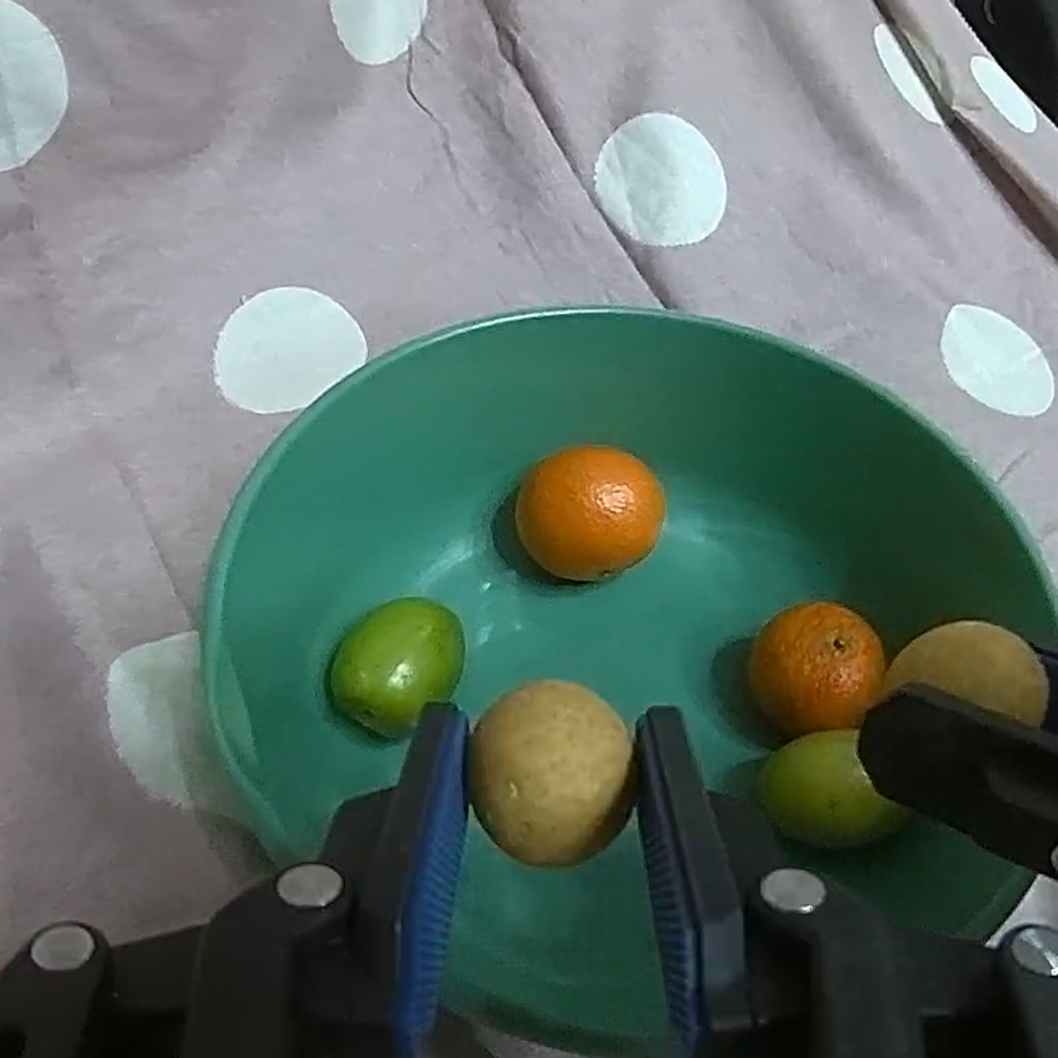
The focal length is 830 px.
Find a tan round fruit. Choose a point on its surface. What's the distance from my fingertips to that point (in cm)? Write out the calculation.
Where the fingertips would meet: pixel (558, 739), depth: about 13.1 cm
Tan round fruit: pixel (554, 772), depth: about 10.6 cm
Ahead = object depth - fingertip depth = 10.6 - 13.1 = -2.5 cm
Right of the fingertips: about 0.0 cm
Down from the fingertips: about -0.2 cm
Distance = sqrt(ahead^2 + right^2 + down^2) = sqrt((-2.5)^2 + 0.0^2 + (-0.2)^2) = 2.5 cm
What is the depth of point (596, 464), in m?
0.25
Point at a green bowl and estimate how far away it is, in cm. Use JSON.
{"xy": [830, 399], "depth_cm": 24.3}
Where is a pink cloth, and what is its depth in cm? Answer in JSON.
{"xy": [89, 157], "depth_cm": 26.9}
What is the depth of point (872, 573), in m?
0.25
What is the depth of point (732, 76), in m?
0.38
